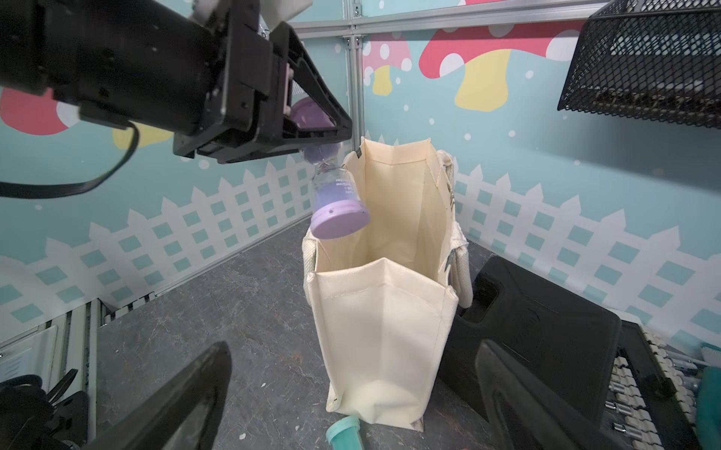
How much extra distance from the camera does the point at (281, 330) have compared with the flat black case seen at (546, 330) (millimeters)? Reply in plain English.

How much farther the point at (281, 330) is than the flat black case seen at (546, 330) from the camera: 93 millimetres.

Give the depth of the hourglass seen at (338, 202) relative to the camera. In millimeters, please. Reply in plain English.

The camera is separated from the hourglass seen at (338, 202) by 184 millimetres.

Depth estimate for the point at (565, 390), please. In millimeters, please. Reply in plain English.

The point at (565, 390) lies at roughly 301 millimetres from the camera.

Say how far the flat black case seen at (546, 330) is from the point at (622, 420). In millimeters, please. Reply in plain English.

The estimated distance from the point at (622, 420) to the flat black case seen at (546, 330) is 122 millimetres.

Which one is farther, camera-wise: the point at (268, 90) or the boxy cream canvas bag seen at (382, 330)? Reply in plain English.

Of the point at (268, 90) and the boxy cream canvas bag seen at (382, 330), the one farther from the camera is the boxy cream canvas bag seen at (382, 330).

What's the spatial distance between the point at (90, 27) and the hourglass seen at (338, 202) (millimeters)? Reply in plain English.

As the crow flies, the point at (90, 27) to the hourglass seen at (338, 202) is 139 millimetres.

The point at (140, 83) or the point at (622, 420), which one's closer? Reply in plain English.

When the point at (622, 420) and the point at (140, 83) are compared by distance to the camera, the closer is the point at (140, 83).

